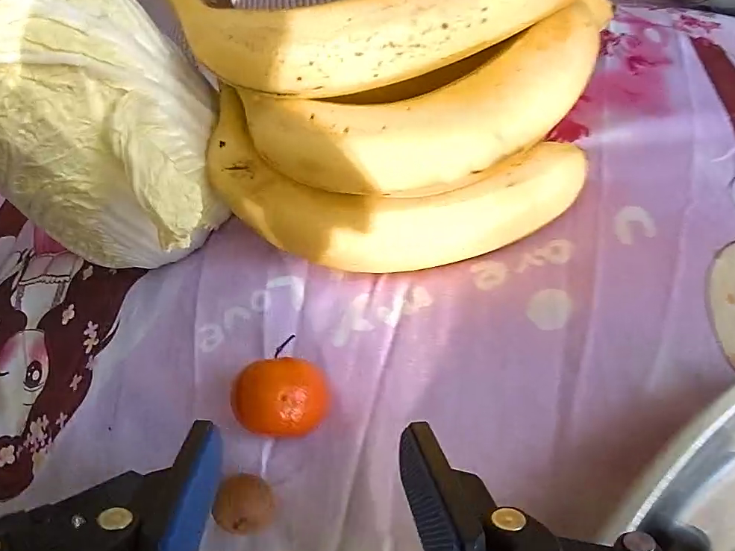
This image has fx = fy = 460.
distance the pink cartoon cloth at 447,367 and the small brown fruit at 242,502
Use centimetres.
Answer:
9
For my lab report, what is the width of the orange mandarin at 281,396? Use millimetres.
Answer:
38
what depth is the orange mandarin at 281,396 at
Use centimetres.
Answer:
17
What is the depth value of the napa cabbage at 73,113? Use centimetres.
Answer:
13
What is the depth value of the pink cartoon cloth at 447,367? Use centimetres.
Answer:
17
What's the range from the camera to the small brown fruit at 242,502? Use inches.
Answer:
6
